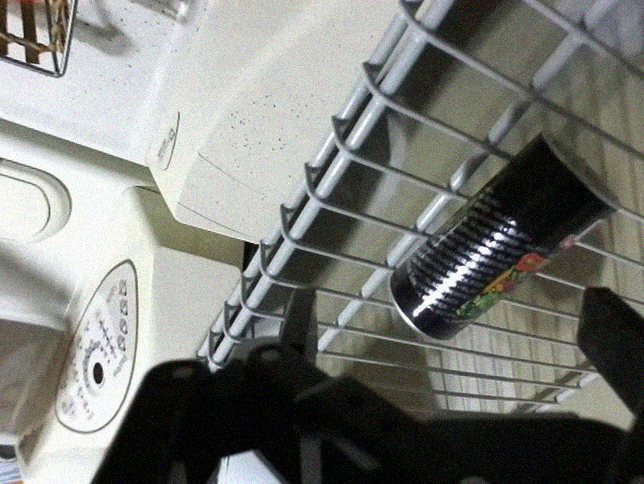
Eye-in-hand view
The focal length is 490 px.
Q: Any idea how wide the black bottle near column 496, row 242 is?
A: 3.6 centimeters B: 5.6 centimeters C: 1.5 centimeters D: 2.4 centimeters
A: A
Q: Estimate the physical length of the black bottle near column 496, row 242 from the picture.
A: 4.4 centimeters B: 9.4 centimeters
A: B
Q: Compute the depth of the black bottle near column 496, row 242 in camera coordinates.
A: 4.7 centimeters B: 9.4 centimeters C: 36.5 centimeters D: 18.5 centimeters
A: D
